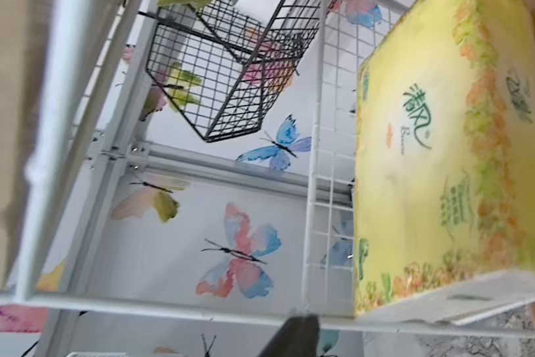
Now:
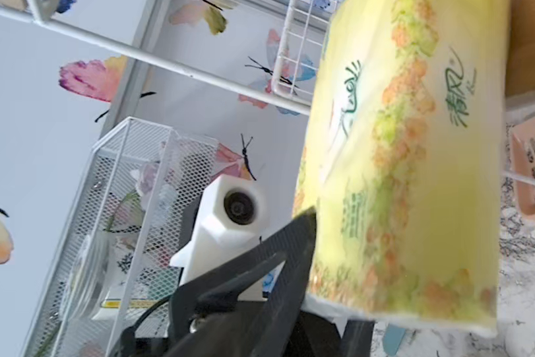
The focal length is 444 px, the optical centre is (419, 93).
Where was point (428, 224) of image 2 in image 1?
moved
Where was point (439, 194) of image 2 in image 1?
moved
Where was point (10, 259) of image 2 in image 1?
out of view
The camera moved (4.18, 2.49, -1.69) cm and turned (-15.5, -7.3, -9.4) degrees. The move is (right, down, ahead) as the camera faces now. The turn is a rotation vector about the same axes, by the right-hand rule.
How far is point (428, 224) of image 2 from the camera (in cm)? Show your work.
Same point in image 1: it moved, so can't triangulate
Depth by eye ~ 13.4 cm
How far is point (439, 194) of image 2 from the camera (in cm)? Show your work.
Same point in image 1: it moved, so can't triangulate
Depth by eye ~ 13.8 cm
